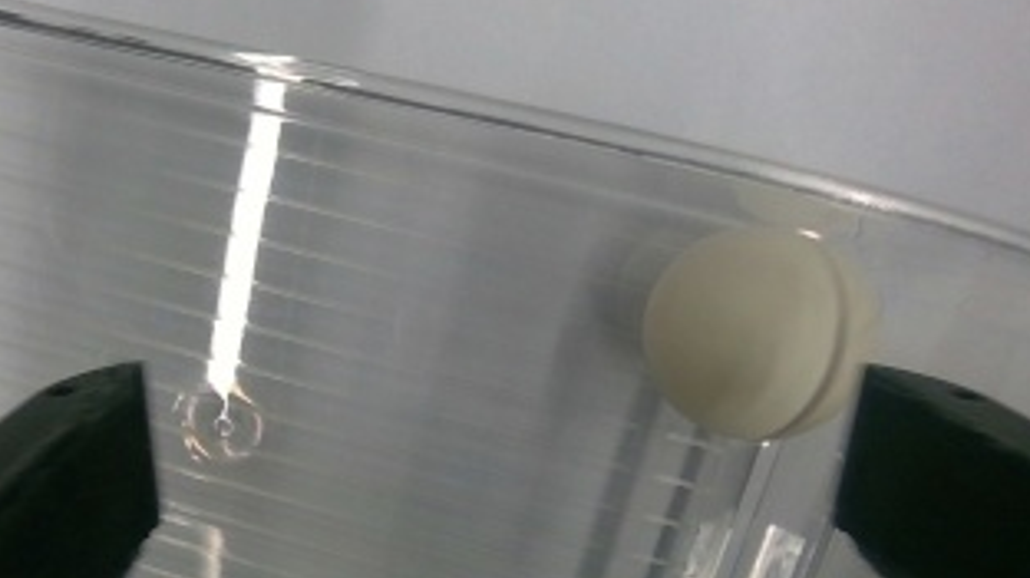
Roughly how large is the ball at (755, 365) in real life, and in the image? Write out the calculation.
True span ≈ 3.8 cm
Opposite edges: (755, 229), (755, 440)
Span in the image = 440 − 229 = 211 px
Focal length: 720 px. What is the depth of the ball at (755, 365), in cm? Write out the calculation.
Distance = focal length × true span ÷ span in the image = 720 × 3.8 ÷ 211 = 13.0 cm
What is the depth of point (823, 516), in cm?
17.3
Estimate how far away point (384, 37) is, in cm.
15.9
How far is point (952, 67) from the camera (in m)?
0.15
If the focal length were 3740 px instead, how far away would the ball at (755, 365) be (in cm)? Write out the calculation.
Distance = focal length × true span ÷ span in the image = 3740 × 3.8 ÷ 211 = 67.4 cm
